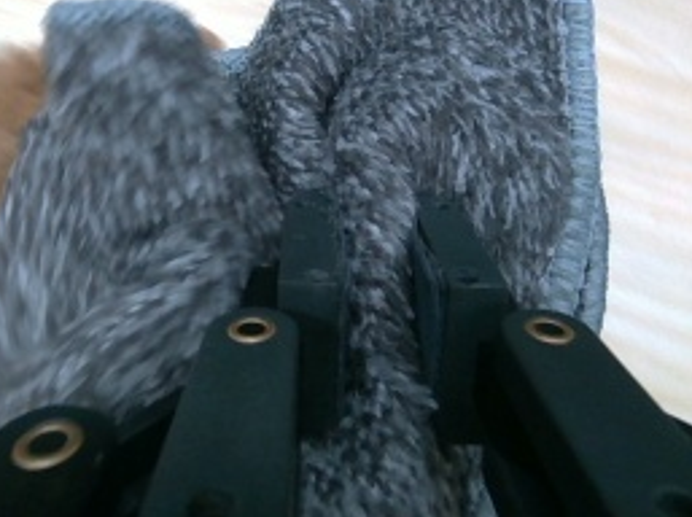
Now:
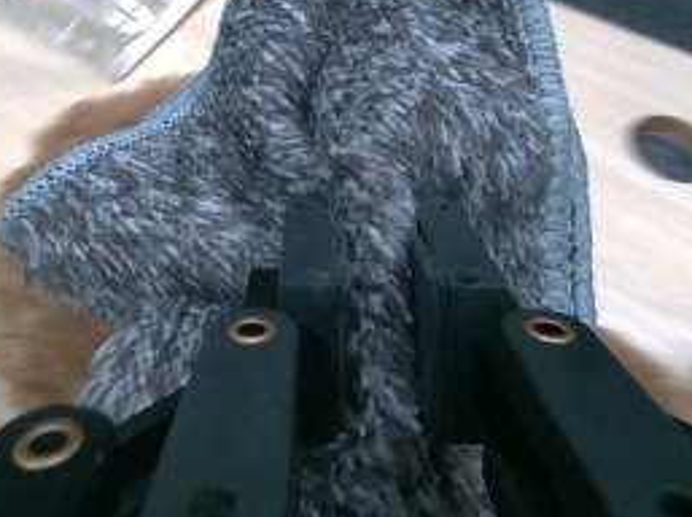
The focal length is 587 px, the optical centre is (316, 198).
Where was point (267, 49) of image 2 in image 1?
moved
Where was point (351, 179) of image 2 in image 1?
moved
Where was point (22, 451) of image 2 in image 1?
on the gripper
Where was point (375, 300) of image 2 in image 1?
moved
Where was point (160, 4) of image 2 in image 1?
out of view
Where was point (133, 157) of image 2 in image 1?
moved
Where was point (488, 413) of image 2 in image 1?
on the gripper
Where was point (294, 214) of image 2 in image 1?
moved
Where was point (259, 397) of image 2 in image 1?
on the gripper
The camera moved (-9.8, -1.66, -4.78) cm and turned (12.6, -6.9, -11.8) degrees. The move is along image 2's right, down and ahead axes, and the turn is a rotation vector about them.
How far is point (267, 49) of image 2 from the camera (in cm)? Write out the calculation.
Match in image 1: it moved, so can't triangulate
Estimated depth: about 12.1 cm
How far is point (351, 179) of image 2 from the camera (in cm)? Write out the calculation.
Match in image 1: it moved, so can't triangulate
Estimated depth: about 10.4 cm
